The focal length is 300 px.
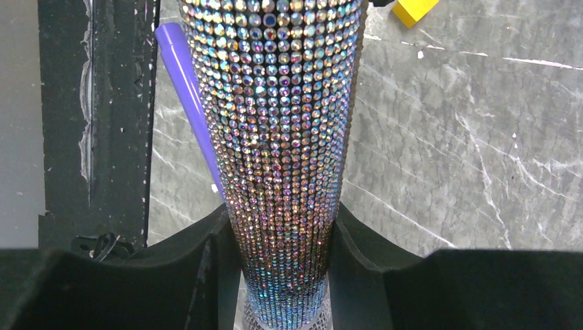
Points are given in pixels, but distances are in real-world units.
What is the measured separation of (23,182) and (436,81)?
1.487 ft

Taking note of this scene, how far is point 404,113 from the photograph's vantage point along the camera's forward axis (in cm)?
29.2

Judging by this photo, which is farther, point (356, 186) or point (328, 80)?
point (356, 186)

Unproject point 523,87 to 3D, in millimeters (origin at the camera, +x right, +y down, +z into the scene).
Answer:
(215, -72, 279)

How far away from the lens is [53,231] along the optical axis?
340 millimetres

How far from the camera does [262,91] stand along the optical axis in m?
0.06

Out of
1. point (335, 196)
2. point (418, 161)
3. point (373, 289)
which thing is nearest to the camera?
point (373, 289)

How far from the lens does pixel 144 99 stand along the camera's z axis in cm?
30.6

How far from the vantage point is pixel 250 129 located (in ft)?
0.22

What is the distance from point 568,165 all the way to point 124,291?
383mm

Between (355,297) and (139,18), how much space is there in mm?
325

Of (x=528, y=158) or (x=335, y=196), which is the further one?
(x=528, y=158)

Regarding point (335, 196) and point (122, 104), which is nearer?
point (335, 196)

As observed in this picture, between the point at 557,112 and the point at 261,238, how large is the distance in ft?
1.08

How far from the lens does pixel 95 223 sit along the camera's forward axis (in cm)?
33.5

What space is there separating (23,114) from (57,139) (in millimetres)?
43

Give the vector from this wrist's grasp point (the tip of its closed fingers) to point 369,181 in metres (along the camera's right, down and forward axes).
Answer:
(0.080, 0.000, 0.158)

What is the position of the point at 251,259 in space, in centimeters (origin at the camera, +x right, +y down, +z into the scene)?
(-1.6, 3.3, 10.2)

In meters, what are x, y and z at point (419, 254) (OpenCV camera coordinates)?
(0.132, 0.097, 0.319)

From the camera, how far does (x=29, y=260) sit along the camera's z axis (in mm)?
34

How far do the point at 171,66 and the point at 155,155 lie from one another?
99 mm

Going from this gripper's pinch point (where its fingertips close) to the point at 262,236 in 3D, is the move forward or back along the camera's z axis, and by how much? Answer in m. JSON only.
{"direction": "back", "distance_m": 0.059}

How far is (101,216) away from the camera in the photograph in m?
0.33

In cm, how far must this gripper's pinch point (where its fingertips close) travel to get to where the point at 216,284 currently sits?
6.1

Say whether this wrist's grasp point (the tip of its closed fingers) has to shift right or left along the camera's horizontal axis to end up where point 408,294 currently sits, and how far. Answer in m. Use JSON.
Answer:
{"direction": "right", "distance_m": 0.024}

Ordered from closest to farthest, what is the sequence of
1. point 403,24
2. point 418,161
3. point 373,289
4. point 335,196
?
point 373,289 < point 335,196 < point 403,24 < point 418,161

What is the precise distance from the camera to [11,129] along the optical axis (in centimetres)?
31.9
